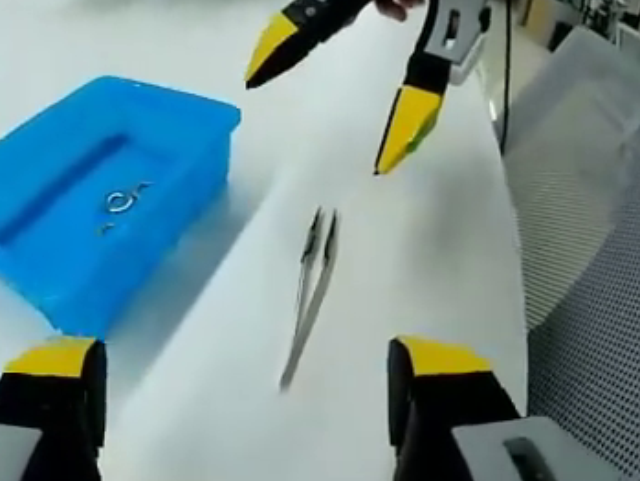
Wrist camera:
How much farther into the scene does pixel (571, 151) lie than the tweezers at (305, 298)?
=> about 96 mm
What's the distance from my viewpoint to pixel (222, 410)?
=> about 159 mm
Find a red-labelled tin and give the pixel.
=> No red-labelled tin in view, so I can't say.
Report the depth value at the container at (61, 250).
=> about 189 mm
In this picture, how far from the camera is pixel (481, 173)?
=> about 330 mm
